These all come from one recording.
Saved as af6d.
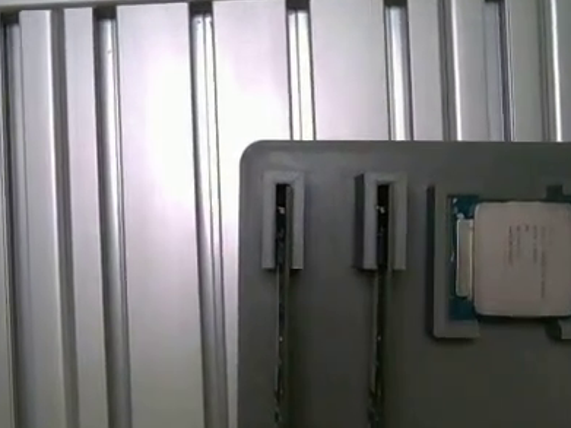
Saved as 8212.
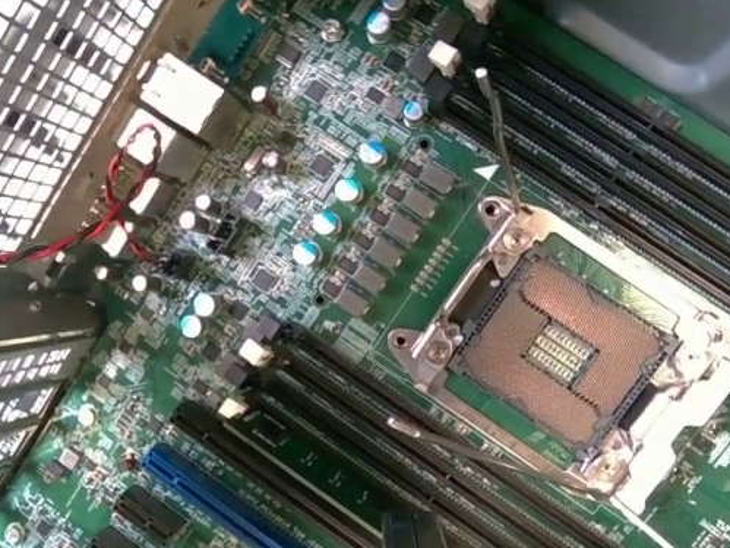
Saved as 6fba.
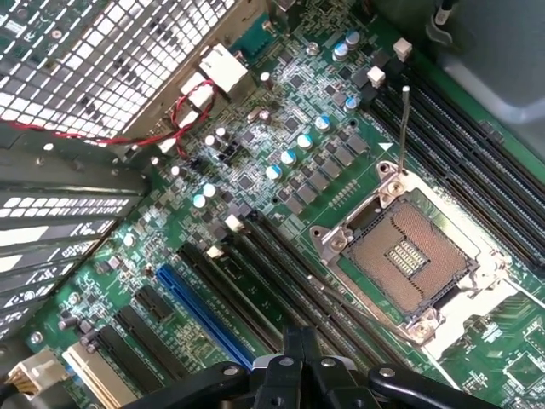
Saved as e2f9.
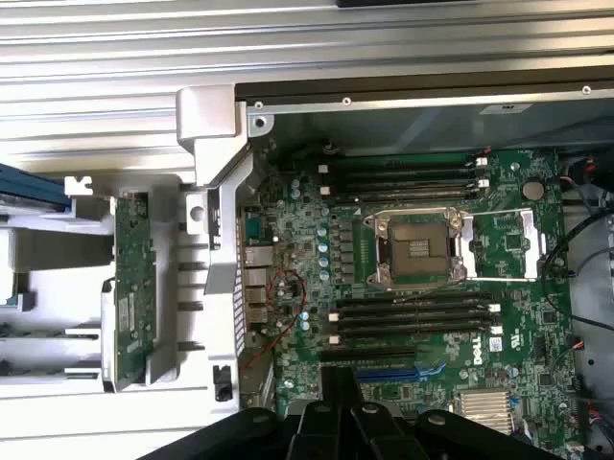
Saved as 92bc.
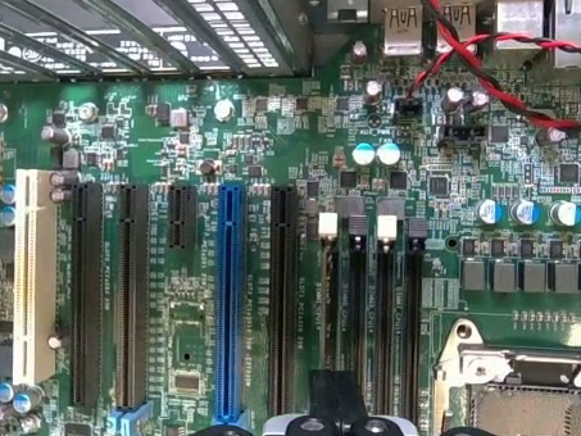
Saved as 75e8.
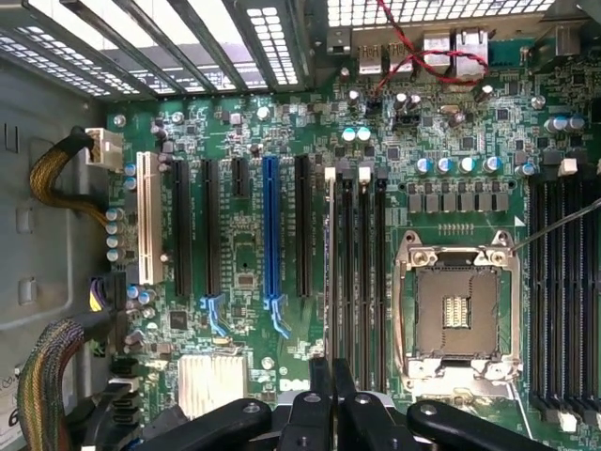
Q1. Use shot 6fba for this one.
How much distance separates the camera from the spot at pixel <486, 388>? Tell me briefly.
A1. Around 19.5 cm.

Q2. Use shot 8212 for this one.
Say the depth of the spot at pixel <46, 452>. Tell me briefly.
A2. That's 22.3 cm.

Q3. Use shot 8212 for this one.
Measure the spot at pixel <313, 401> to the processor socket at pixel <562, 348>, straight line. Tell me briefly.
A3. Approximately 9.1 cm.

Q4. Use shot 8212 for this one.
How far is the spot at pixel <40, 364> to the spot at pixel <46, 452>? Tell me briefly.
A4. 5.2 cm or so.

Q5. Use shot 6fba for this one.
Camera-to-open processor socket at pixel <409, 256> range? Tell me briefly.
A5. That's 20.0 cm.

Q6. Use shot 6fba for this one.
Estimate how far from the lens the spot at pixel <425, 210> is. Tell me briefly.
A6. Estimated at 19.8 cm.

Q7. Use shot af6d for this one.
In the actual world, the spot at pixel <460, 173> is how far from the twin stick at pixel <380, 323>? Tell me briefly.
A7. 6.6 cm or so.

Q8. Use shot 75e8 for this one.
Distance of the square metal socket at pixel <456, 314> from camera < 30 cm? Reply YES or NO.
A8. YES.

